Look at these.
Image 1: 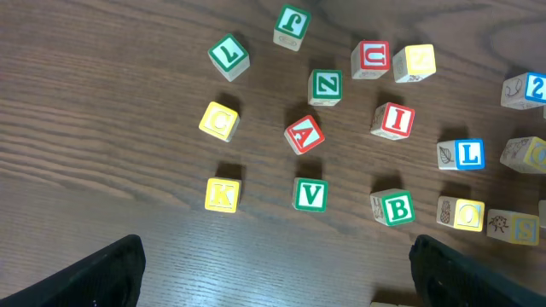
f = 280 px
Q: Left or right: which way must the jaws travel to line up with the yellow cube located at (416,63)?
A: right
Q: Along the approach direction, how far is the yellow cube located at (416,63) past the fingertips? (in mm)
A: 222 mm
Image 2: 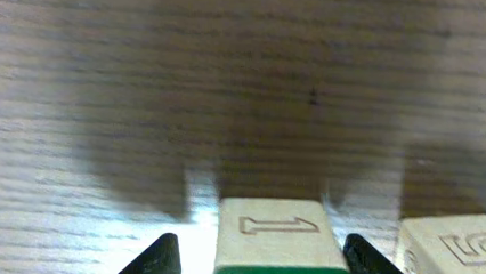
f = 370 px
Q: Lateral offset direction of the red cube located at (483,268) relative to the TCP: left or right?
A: right
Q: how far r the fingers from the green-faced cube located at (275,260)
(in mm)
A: 20 mm
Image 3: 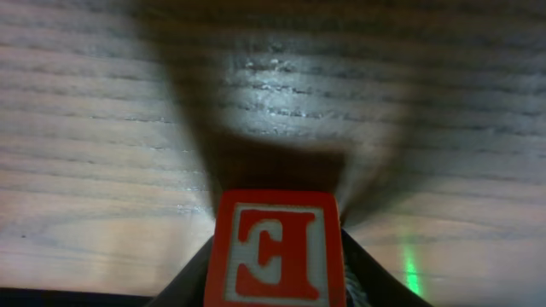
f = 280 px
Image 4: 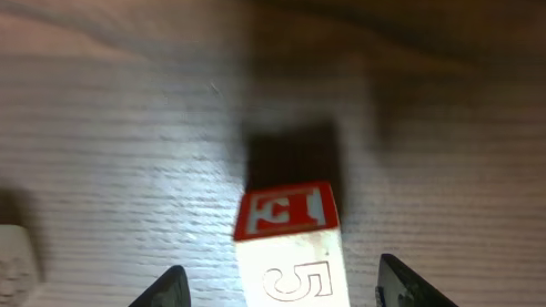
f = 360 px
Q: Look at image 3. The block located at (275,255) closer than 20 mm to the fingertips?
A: no
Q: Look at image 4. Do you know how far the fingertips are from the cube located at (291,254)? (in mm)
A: 11 mm
